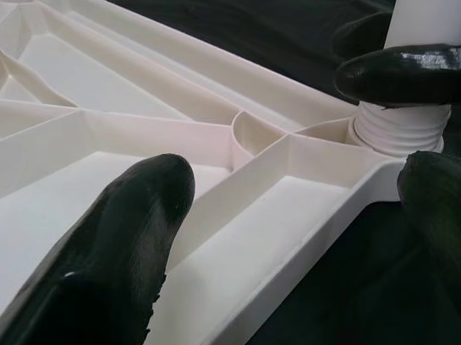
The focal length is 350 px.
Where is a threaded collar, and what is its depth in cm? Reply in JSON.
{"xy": [395, 130], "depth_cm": 14.6}
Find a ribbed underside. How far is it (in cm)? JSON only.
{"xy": [96, 117], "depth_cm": 17.6}
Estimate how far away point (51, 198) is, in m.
0.163
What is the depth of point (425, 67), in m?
0.127
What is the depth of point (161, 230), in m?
0.079
